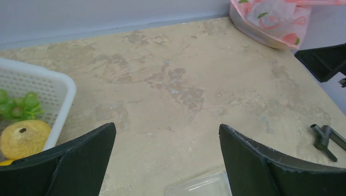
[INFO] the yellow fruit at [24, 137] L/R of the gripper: left
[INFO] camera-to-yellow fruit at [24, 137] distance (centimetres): 27.1
